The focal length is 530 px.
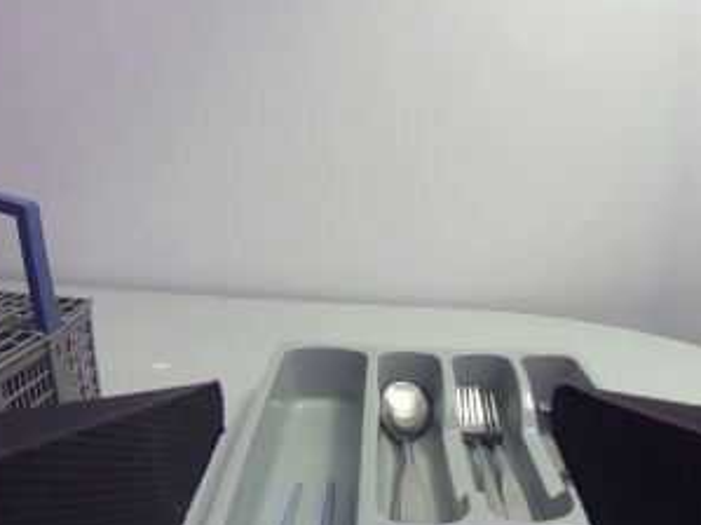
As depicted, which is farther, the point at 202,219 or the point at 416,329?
the point at 202,219

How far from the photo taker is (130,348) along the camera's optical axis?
60.0 centimetres

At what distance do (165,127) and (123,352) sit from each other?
371 mm

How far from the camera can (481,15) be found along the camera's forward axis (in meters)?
0.71

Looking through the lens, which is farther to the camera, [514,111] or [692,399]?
[514,111]

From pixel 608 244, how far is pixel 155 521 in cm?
84.3

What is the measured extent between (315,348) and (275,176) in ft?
1.25

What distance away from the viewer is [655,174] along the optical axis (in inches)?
29.65

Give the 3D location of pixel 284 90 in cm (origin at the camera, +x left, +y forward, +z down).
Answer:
(10.0, 76.0, -25.5)

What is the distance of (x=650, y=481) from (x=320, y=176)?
0.75 meters

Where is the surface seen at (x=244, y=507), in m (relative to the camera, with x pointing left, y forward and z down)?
(0.069, 0.307, 0.154)

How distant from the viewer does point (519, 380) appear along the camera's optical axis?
433 mm

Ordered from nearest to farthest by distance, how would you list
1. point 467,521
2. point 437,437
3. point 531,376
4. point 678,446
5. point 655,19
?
point 678,446 → point 467,521 → point 437,437 → point 531,376 → point 655,19

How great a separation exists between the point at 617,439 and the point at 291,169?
2.447 ft

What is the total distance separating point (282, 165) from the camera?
78.8 centimetres

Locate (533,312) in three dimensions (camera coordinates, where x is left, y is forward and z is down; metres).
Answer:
(-0.294, 0.823, 0.082)

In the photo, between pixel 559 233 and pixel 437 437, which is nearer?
pixel 437 437

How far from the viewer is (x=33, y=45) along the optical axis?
0.76 metres

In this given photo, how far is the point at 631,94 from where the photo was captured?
0.73 metres

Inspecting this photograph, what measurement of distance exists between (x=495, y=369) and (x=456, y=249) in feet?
1.16

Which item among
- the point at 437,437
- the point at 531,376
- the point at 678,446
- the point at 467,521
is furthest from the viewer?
the point at 531,376

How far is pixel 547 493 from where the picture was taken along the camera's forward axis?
32.3cm

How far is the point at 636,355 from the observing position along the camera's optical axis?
0.61 metres
